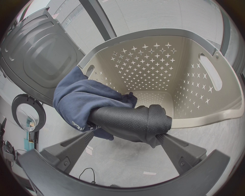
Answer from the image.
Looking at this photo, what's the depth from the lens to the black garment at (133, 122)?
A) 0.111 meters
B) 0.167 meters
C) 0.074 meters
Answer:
C
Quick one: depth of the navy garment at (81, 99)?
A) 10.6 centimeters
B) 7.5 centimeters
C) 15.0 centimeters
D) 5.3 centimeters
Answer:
A
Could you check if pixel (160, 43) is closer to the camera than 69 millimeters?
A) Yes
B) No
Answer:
B
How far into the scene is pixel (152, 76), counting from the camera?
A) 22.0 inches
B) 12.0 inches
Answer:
B
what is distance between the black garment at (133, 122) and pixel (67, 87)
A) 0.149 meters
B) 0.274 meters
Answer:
A
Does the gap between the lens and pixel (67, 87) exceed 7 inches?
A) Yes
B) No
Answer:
B
